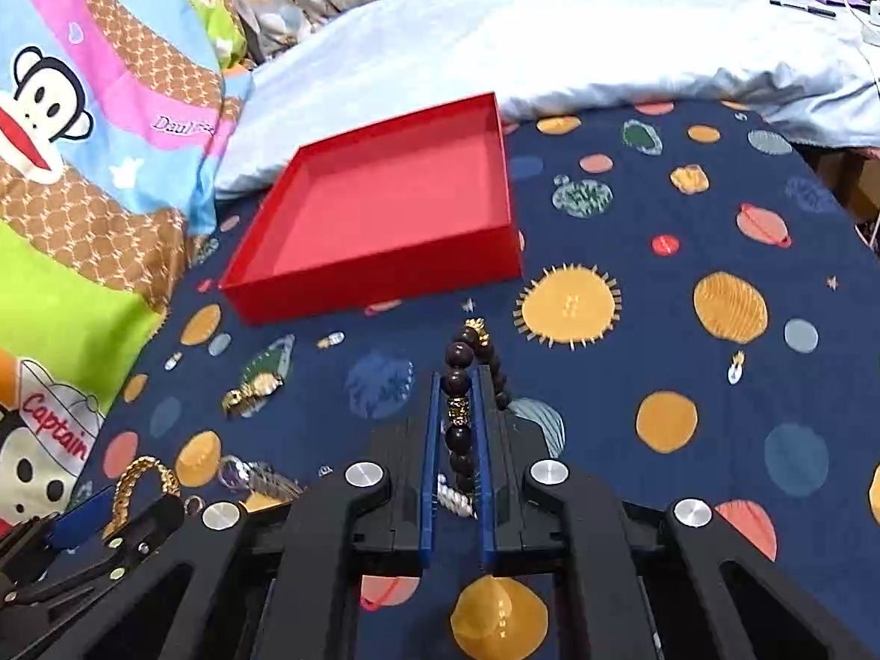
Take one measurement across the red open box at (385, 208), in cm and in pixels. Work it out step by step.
True size ≈ 25.1 cm
Opposite edges: (243, 237), (509, 184)
Size in pixels = √((509 − 243)² + (237 − 184)²) = 271 px
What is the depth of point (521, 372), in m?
0.272
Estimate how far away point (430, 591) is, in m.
0.189
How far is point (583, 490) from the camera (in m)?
0.073
